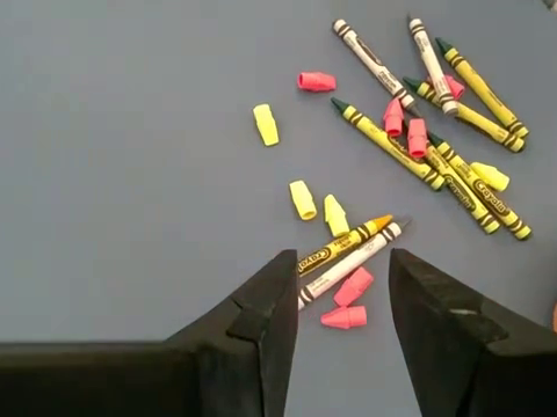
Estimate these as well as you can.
Which way should the end effector shift to line up with the long yellow crayon at pixel (456,61), left or right?
Answer:
right
What advance is still needed to bring the fingertips level with the long yellow crayon at pixel (456,61) in metres? Just the number.
Answer:
0.183
How long is a straight line from the fingertips to the white crayon at pixel (335,273) in metres? Just the number.
Answer:
0.109
